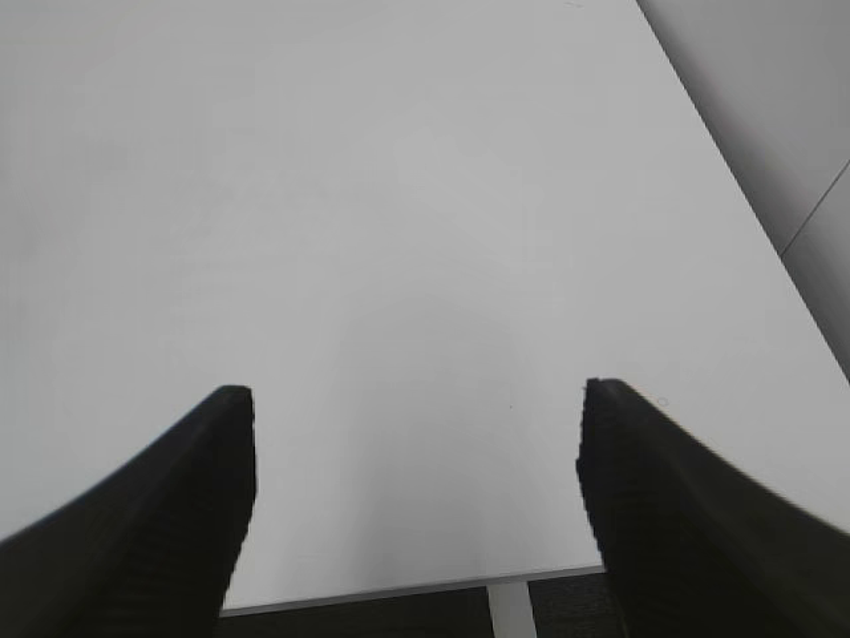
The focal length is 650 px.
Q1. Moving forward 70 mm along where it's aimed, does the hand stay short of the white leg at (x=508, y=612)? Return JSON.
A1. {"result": true}

